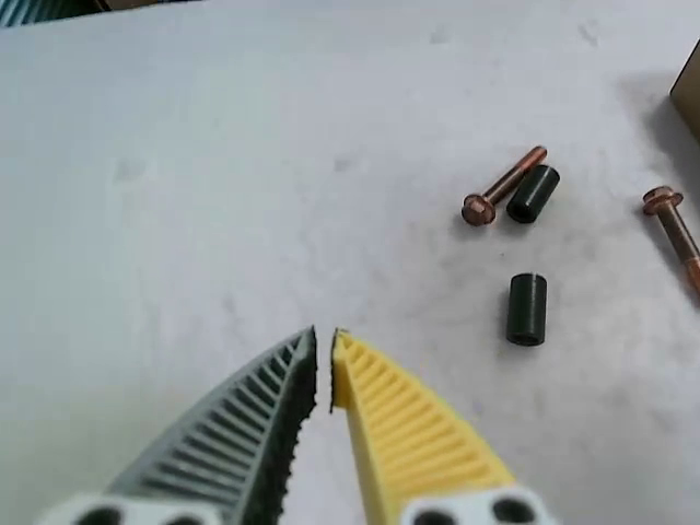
Query: Point column 340, row 462 is how far from point column 296, row 140? Measure in millimetres.
Result: 214
Query: Say how far point column 546, row 498 is from point column 675, row 358. Measure in millimetres.
Result: 95
Query: distance camera point column 675, row 358
Measure in millimetres.
Result: 240
